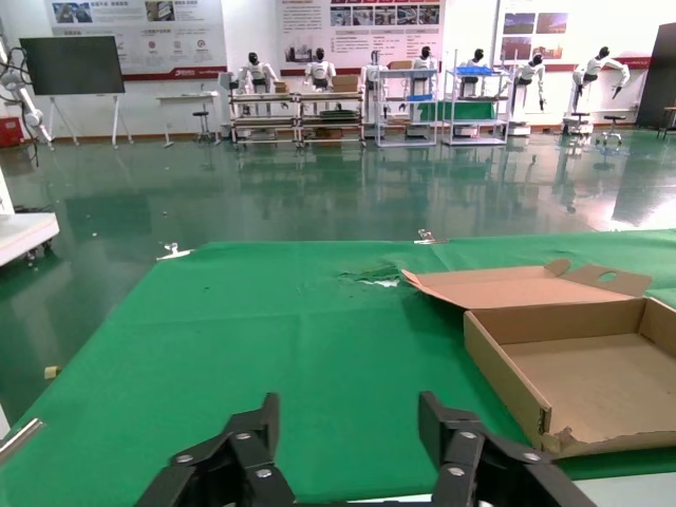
Does the point at (x=338, y=367) or the point at (x=256, y=177) sit farther from the camera? Return JSON. -> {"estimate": "point at (x=256, y=177)"}
What is the depth value of the empty box seen at (x=593, y=371) in meters? A rough figure will do. Return JSON. -> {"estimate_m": 0.5}
I'd like to know which is nearer the camera: the point at (x=411, y=303) or the point at (x=226, y=198). Return JSON. -> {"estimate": "point at (x=411, y=303)"}
In this photo, does the point at (x=214, y=210) lie less than 1.3 metres from the point the shot was taken from? Return JSON. -> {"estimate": false}
From the camera, how far is the point at (x=658, y=289) in meters? A rough figure will do. Return JSON. -> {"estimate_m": 0.7}
how far away is the empty box seen at (x=593, y=371) from the point at (x=658, y=289)
Give it in meters. A rough figure will do. Return JSON. -> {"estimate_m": 0.3}
